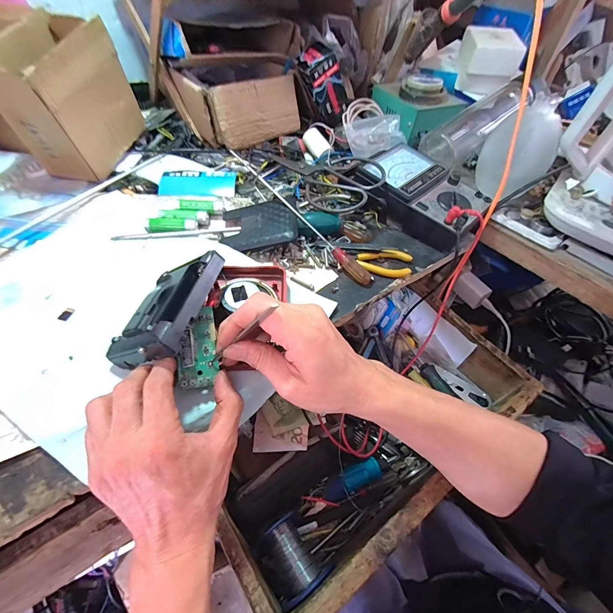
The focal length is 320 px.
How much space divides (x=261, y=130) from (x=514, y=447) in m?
0.537

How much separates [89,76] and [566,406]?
0.945 metres

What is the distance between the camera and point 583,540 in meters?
0.256

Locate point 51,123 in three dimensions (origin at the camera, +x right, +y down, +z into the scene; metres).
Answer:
(-0.308, -0.221, 0.390)

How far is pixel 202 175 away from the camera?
0.478m

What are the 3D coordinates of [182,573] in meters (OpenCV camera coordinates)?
(-0.086, 0.185, 0.223)

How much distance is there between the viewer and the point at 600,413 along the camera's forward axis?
61.1 cm

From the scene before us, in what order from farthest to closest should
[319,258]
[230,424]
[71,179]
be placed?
1. [71,179]
2. [319,258]
3. [230,424]

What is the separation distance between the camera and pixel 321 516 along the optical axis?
39.1 centimetres

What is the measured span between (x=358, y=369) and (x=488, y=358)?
264 mm

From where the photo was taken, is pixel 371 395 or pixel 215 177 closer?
pixel 371 395

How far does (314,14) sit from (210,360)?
69.8cm

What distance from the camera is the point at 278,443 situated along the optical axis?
388 mm

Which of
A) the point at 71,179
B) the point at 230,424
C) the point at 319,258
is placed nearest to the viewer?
the point at 230,424

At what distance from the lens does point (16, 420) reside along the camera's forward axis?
10.40 inches

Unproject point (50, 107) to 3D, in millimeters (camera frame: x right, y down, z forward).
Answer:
(-297, -230, 374)

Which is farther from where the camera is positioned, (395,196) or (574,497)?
(395,196)

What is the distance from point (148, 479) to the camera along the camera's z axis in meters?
0.219

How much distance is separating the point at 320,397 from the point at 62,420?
216 millimetres

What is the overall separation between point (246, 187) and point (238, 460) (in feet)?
1.251

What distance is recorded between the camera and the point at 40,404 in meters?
0.275

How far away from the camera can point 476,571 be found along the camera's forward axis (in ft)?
1.515

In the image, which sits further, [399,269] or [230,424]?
[399,269]
